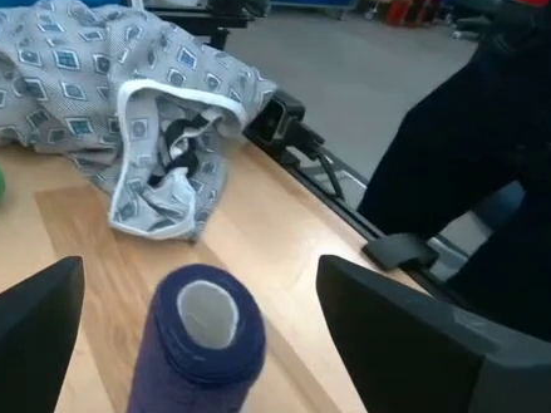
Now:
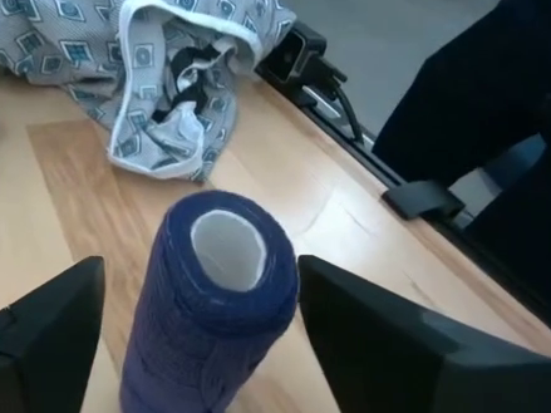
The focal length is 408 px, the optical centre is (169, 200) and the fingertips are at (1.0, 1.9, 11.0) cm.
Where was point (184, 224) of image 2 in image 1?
[173, 293]
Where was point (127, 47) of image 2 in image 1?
[124, 124]
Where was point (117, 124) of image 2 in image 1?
[116, 192]
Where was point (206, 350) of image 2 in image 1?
[191, 399]
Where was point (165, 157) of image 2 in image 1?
[160, 219]
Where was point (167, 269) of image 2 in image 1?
[159, 332]
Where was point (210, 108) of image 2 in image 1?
[201, 171]
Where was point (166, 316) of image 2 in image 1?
[159, 372]
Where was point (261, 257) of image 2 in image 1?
[234, 321]
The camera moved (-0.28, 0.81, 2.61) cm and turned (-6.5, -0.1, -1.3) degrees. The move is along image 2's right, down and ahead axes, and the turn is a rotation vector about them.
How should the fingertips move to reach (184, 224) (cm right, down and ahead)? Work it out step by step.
Match in image 1: (173, 293)
Lens distortion: small
With the camera's turn undone = (173, 293) rotated by (6.5, 0.1, 1.3) degrees = (172, 245)
Shift in y = 245 − 224 = 21 px
Pixels from centre = 245 − 200 = 45 px
Depth = (focal length × move down − pixels from centre × move ahead) / shift = (408 × 0.81 − 45 × 2.61) / 21 = (330.48 − 117.45) / 21 = 213.03 / 21 = 10.1 cm
Right of the camera = (x − centre x) × depth / focal length = (184 − 169) × 10.1 / 408 = 0.4 cm
Down from the camera = (y − centre y) × depth / focal length = (224 − 200) × 10.1 / 408 = 0.6 cm
From the fingertips = (right, down, depth) − fingertips = (0.4, 0.6, 10.1) − (1.0, 1.9, 11.0) = (-0.6, -1.3, -0.9) cm
Between the fingers? maybe
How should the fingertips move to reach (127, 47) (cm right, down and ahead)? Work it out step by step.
Match in image 1: (124, 124)
Lens distortion: small
With the camera's turn undone = (124, 124) rotated by (6.5, 0.1, 1.3) degrees = (126, 74)
Shift in y = 74 − 47 = 27 px
Pixels from centre = 74 − 200 = -126 px
Depth = (focal length × move down − pixels from centre × move ahead) / shift = (408 × 0.81 − (-126) × 2.61) / 27 = (330.48 − (-328.86)) / 27 = 659.34 / 27 = 24.4 cm
Right of the camera ≈ -2.5 cm
Down from the camera ≈ -9.3 cm
From the fingertips = (right, down, depth) − fingertips = (-2.5, -9.3, 24.4) − (1.0, 1.9, 11.0) = (-3.5, -11.2, 13.4) cm
Between the fingers? no
